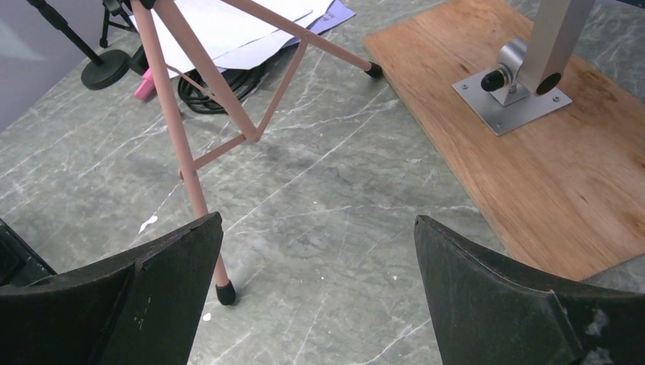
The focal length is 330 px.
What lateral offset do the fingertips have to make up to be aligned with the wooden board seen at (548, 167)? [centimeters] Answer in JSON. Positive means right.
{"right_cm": 24}

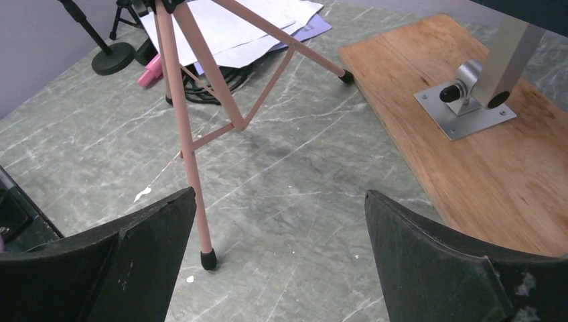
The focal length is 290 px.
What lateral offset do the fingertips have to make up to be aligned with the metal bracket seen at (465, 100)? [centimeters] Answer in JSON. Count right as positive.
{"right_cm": 24}

